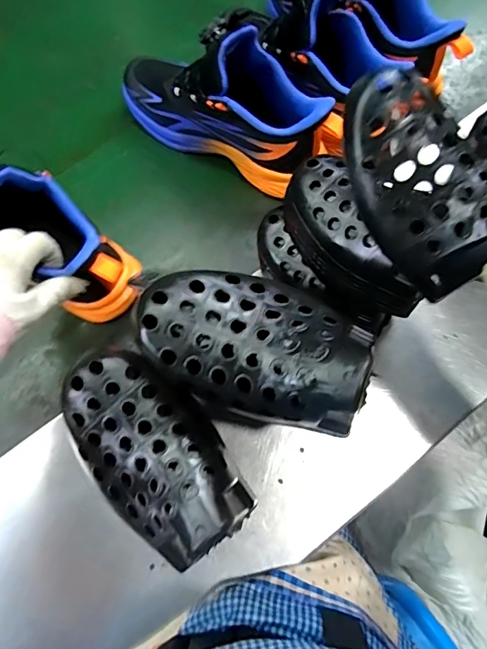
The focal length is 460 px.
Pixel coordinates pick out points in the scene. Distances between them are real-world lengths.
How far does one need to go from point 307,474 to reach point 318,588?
91mm

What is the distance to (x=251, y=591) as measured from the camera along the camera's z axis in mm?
373

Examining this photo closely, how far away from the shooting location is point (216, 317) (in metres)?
0.27

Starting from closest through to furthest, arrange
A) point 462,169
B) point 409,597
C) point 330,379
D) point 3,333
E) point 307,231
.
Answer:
point 330,379 → point 462,169 → point 3,333 → point 307,231 → point 409,597

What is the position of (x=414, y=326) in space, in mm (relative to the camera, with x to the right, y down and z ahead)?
(173, 2, 465)

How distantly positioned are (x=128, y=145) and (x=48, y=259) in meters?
0.23

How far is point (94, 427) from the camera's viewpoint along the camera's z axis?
28.8 cm

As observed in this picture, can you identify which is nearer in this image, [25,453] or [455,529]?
[25,453]

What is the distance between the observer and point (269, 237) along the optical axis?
0.41m

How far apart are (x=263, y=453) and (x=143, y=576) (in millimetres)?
146

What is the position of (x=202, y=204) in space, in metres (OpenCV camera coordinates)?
(-0.048, -0.138, 0.530)

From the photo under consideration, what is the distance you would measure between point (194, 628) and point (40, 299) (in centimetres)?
28.6

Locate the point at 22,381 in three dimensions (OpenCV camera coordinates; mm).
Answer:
(-227, 59, 471)

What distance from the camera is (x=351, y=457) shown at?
1.381 ft

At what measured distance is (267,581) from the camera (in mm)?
382

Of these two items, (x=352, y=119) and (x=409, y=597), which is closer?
(x=352, y=119)

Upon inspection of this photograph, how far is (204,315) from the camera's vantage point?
10.57 inches

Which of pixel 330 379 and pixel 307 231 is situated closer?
pixel 330 379

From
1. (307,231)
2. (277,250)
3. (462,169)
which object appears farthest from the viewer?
(277,250)

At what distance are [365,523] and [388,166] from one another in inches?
22.66

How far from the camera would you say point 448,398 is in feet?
1.44

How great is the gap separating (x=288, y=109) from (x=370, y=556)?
602mm

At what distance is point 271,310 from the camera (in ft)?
0.90
